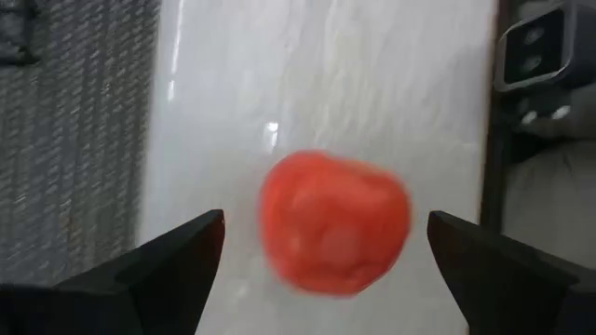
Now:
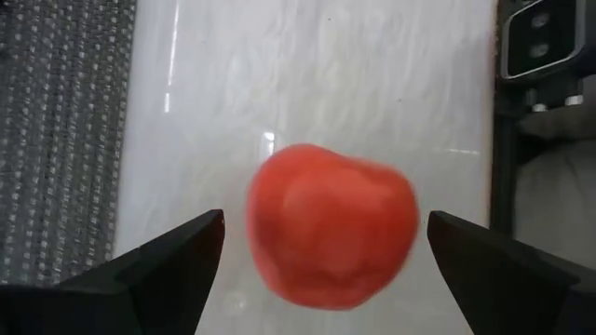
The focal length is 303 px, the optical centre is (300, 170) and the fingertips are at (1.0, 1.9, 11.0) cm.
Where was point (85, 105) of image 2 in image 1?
[114, 106]
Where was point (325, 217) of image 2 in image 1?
[328, 218]
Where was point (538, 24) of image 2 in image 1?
[533, 37]
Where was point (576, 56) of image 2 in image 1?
[563, 72]
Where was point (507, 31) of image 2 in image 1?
[504, 43]
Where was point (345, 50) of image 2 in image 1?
[350, 59]
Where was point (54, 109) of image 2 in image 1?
[86, 109]
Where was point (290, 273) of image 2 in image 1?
[296, 264]
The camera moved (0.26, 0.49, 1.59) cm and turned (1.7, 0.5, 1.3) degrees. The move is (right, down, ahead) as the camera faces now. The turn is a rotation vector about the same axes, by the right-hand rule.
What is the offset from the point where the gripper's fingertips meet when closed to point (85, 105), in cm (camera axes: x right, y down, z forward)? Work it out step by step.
Match in image 1: (114, 106)
Lens distortion: small
Corrected for the turn = (114, 106) rotated by (-1.7, -0.5, -1.3) degrees = (110, 119)
Disparity in x = 110 - 85 = 25 px
Pixels from centre = 110 - 300 = -190 px
Depth = (focal length * move right - pixels from centre * move ahead) / disparity = (303 * 0.26 - (-190) * 1.59) / 25 = (78.78 - (-302.1)) / 25 = 380.88 / 25 = 15.2 cm
Right of the camera ≈ -11.0 cm
Down from the camera ≈ -3.3 cm
From the fingertips = (right, down, depth) - fingertips = (-11.0, -3.3, 15.2) - (1.0, 1.9, 11.0) = (-12.0, -5.2, 4.2) cm
Would the fingertips close on that exact spot? no
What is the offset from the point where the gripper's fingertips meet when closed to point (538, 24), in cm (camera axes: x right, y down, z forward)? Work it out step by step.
Match in image 1: (533, 37)
Lens distortion: small
Corrected for the turn = (533, 37) rotated by (-1.7, -0.5, -1.3) degrees = (523, 43)
Disparity in y = 43 - 24 = 19 px
Pixels from centre = 43 - 170 = -127 px
Depth = (focal length * move down - pixels from centre * move ahead) / disparity = (303 * 0.49 - (-127) * 1.59) / 19 = (148.47 - (-201.93)) / 19 = 350.4 / 19 = 18.4 cm
Right of the camera ≈ 14.7 cm
Down from the camera ≈ -9.0 cm
From the fingertips = (right, down, depth) - fingertips = (14.7, -9.0, 18.4) - (1.0, 1.9, 11.0) = (13.7, -10.9, 7.4) cm
Would the fingertips close on that exact spot? no
